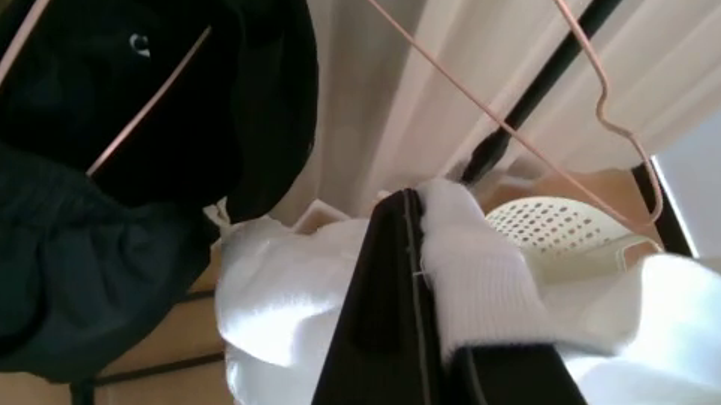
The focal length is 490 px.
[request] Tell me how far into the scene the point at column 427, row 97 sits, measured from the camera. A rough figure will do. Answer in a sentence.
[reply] The camera is 104 cm from the point at column 427, row 97.
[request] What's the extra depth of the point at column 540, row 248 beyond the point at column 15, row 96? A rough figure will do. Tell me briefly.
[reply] Something like 112 cm.
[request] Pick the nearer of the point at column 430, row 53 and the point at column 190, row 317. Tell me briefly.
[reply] Should be the point at column 430, row 53.
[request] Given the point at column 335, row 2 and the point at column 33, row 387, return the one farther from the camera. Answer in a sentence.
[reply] The point at column 33, row 387 is deeper.
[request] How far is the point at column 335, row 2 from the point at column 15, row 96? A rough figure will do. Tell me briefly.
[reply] Looks like 53 cm.
